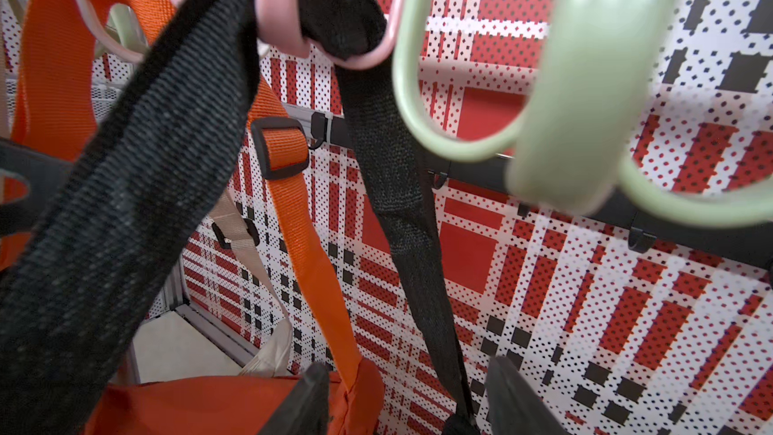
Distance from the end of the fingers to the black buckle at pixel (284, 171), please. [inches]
4.8 in, roughly.

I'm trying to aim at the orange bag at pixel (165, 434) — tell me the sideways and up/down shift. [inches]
7.7 in to the left and 6.6 in down, then it's aligned.

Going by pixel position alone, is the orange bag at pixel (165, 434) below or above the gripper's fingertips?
In the photo, the orange bag at pixel (165, 434) is below the gripper's fingertips.

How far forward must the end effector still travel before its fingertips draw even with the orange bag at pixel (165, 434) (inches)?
About 3.1 in.

